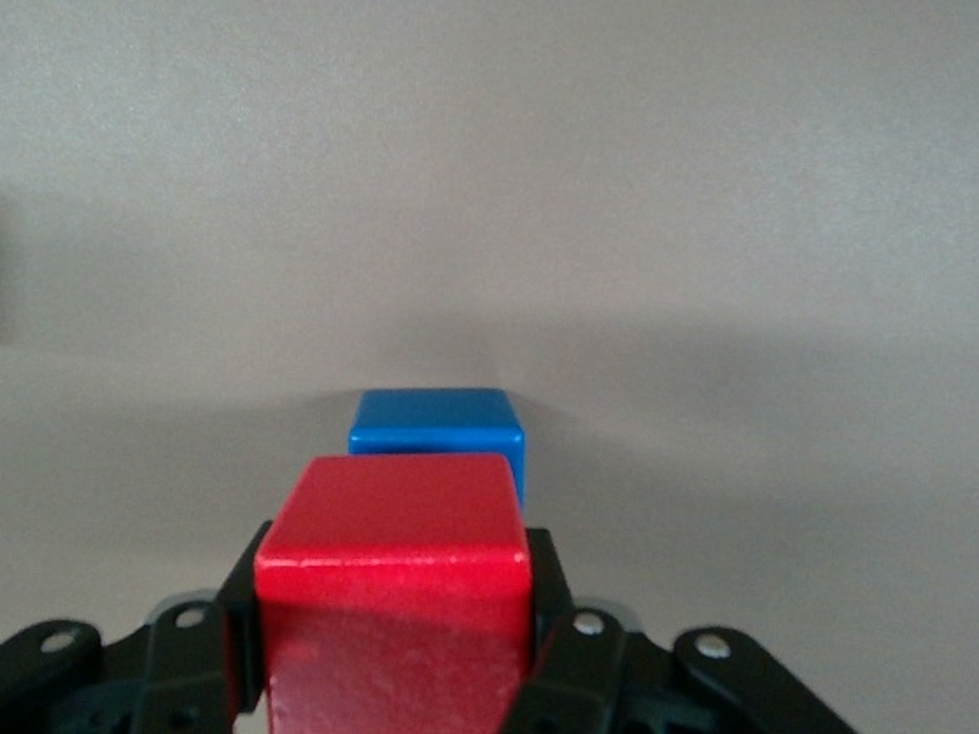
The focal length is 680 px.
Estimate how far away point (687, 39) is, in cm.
22.3
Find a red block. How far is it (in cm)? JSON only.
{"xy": [394, 557], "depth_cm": 12.2}
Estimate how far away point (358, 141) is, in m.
0.225
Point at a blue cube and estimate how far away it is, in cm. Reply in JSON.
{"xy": [394, 419], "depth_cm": 20.0}
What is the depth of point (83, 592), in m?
0.243
